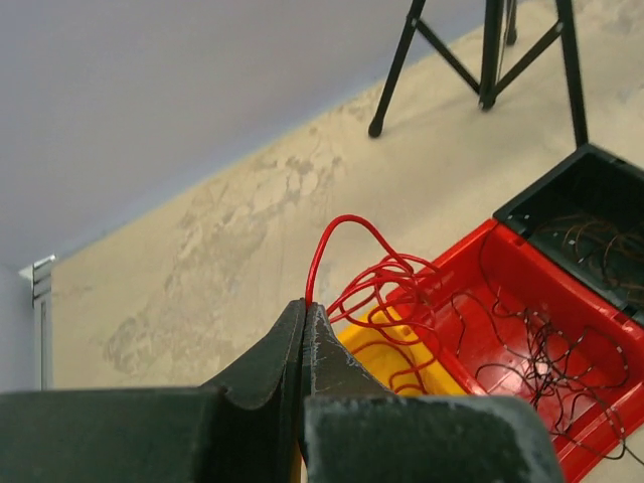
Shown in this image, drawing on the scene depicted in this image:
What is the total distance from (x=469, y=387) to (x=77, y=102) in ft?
1.776

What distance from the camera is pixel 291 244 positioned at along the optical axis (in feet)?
1.595

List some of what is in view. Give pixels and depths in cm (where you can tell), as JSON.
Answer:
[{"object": "red cable", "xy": [319, 253]}, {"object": "red bin", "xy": [523, 342], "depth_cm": 35.2}]

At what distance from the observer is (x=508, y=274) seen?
0.350 metres

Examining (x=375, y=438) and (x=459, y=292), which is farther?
(x=459, y=292)

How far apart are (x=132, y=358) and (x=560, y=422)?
0.443m

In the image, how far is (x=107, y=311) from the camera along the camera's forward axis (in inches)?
20.00

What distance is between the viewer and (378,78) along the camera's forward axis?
0.616 m

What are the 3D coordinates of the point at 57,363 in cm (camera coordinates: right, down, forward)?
(-33.7, 14.8, 48.3)

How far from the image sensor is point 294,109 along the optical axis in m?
0.611

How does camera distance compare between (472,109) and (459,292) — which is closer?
(459,292)

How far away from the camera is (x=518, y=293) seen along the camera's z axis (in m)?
0.355

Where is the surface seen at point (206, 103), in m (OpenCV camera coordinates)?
(-0.173, -0.201, 0.555)

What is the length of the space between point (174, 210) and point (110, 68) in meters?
0.198

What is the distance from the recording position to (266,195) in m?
0.543

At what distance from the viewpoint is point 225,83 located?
0.547m

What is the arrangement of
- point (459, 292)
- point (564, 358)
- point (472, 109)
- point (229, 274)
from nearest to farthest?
point (564, 358)
point (459, 292)
point (229, 274)
point (472, 109)

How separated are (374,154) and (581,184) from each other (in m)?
0.246
